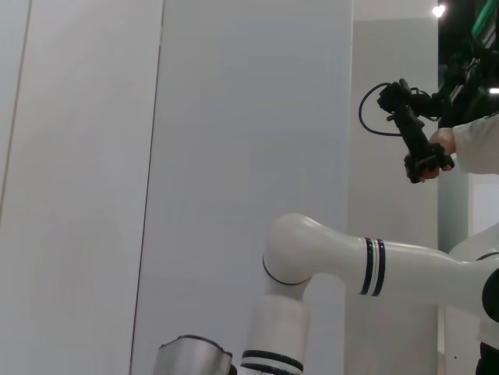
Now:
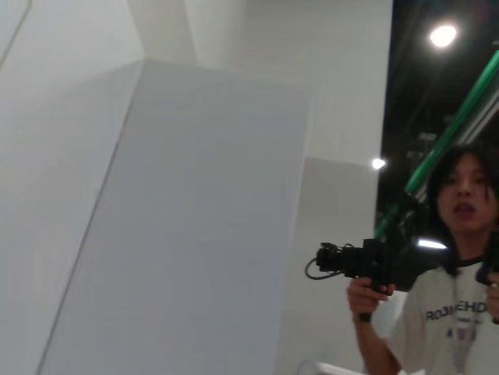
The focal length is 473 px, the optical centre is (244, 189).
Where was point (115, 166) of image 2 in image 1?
[163, 70]
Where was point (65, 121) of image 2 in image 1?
[107, 34]
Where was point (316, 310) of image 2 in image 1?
[384, 176]
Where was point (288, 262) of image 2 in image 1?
[349, 138]
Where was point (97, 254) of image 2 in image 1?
[166, 158]
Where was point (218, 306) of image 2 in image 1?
[287, 189]
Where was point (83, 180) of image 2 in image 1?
[137, 90]
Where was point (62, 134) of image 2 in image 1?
[108, 48]
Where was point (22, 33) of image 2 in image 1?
out of view
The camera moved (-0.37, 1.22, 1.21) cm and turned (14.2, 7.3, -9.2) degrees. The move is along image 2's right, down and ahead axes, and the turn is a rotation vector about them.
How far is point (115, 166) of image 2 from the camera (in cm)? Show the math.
Match in image 1: (163, 70)
Lens distortion: small
Without the rotation = (163, 70) rotated by (-14.2, -7.3, 9.2) degrees = (114, 172)
Disparity in y = 172 - 166 = 6 px, too small to triangulate
Estimated depth ≈ 96.8 cm
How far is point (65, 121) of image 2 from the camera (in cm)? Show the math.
Match in image 1: (107, 34)
Lens distortion: small
Without the rotation = (107, 34) rotated by (-14.2, -7.3, 9.2) degrees = (66, 128)
Disparity in y = 128 - 121 = 7 px, too small to triangulate
Estimated depth ≈ 77.4 cm
